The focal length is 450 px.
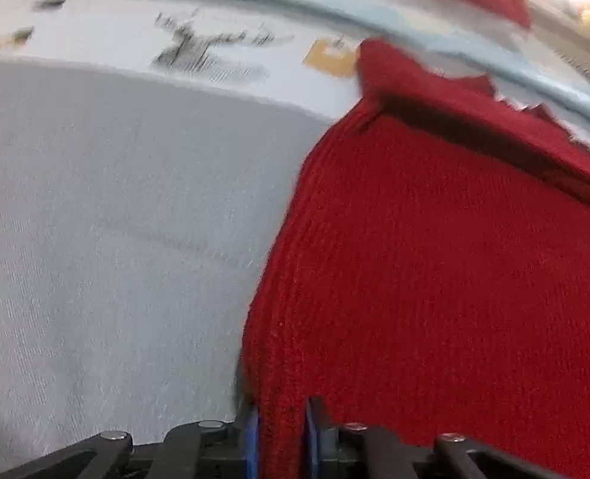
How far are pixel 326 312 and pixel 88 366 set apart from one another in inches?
4.35

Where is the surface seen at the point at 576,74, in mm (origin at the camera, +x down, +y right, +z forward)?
(-406, 645, 834)

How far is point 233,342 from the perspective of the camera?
20.1cm

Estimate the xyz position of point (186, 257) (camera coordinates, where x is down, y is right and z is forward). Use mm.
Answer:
(9, -58, 234)

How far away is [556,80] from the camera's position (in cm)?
76.0

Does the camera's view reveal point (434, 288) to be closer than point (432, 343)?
No

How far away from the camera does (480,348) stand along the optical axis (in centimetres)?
21.2

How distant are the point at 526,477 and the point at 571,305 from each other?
0.795ft

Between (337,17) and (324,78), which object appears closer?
(324,78)

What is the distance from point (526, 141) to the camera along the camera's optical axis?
399 mm

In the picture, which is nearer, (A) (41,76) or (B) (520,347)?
(B) (520,347)

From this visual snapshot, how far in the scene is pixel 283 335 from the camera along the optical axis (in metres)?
0.180

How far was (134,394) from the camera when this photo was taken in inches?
6.68

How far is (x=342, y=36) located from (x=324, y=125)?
0.321 m

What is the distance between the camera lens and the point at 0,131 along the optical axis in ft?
0.951

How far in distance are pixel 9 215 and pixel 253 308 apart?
164 millimetres

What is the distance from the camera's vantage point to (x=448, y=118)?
1.304 ft

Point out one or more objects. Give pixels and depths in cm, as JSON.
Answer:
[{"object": "red knitted sweater", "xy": [475, 286], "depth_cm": 25.6}, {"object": "big bed", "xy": [26, 256], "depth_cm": 20.9}]
